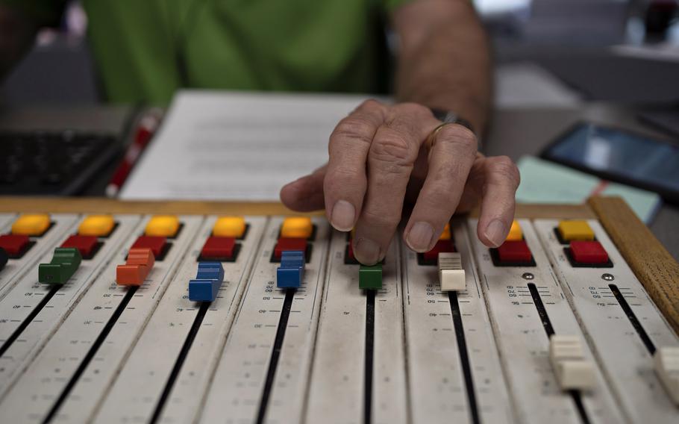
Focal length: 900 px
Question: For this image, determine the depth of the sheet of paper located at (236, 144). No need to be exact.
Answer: That's 70 centimetres.

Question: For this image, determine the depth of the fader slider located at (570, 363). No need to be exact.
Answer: That's 38 centimetres.

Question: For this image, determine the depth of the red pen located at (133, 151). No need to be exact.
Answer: That's 68 centimetres.

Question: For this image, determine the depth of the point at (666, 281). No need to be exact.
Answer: That's 45 centimetres.

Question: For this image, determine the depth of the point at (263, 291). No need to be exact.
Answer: That's 45 centimetres.

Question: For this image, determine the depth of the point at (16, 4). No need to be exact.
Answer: That's 86 centimetres.

